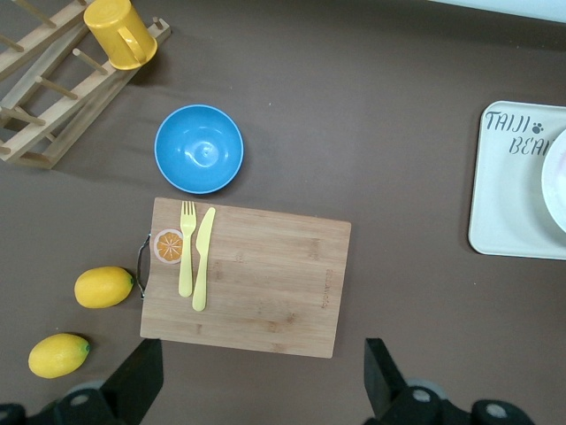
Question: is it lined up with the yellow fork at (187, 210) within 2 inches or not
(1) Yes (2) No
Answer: 2

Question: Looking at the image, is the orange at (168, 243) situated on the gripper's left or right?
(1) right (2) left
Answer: 2

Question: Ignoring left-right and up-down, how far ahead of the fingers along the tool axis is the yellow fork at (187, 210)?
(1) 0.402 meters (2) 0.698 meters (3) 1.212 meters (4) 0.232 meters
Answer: 1

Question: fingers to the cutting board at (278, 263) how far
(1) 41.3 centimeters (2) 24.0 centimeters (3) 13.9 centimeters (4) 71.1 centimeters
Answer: 1

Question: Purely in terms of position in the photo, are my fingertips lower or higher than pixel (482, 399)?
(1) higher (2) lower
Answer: 1

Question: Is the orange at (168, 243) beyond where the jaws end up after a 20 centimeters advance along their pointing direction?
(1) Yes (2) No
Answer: 1

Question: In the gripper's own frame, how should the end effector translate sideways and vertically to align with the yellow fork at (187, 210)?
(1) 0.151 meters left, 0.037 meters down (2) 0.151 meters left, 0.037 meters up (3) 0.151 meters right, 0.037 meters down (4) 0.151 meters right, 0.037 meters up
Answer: 2

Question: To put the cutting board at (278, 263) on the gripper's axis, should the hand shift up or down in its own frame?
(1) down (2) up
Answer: 1

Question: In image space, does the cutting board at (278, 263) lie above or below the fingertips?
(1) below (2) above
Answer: 2

